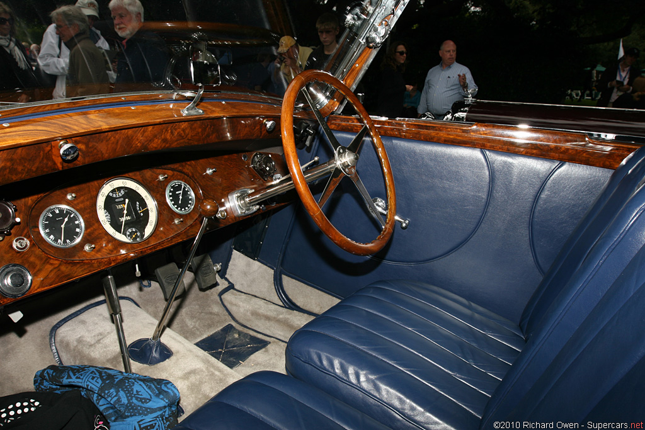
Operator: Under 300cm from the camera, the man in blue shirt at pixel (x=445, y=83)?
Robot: No
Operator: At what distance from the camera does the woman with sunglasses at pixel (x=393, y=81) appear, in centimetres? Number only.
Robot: 475.0
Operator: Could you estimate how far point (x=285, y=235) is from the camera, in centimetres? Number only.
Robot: 281.1
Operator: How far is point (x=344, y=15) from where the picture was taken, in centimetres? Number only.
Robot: 230.1
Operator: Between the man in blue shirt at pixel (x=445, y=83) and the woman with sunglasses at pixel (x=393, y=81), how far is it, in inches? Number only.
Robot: 18.6
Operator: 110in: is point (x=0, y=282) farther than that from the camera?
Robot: No
